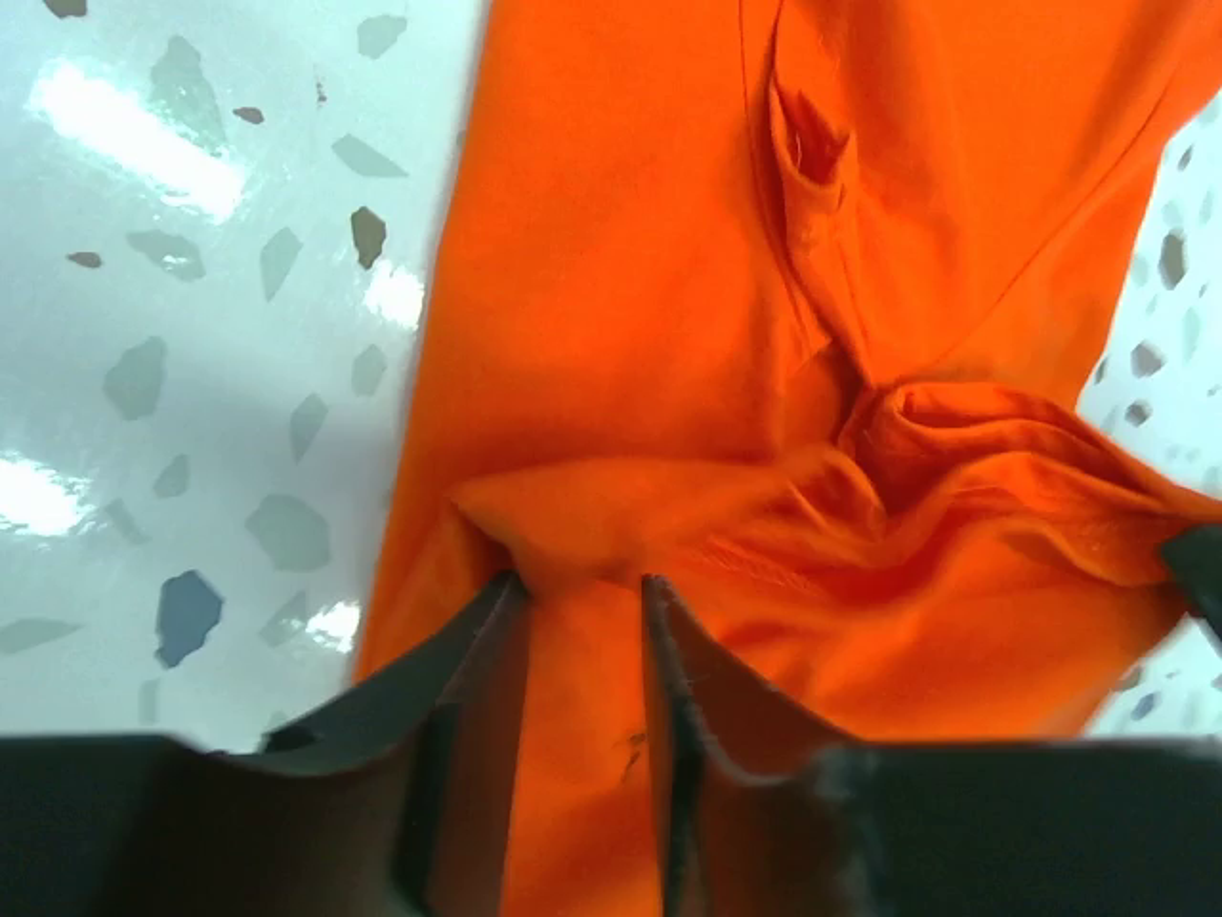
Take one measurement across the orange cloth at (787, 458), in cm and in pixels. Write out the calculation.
Actual size: about 19.1 cm
Edges: (403, 458), (1131, 458)
Apparent size = 1131 - 403 = 728 px
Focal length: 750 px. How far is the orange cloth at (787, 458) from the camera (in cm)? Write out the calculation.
Distance from the camera = focal length * actual size / apparent size = 750 * 19.1 / 728 = 19.7 cm
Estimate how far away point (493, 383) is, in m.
0.171
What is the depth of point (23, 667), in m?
0.150
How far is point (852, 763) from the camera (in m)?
0.033
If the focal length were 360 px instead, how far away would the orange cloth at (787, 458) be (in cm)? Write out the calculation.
Distance from the camera = focal length * actual size / apparent size = 360 * 19.1 / 728 = 9.4 cm
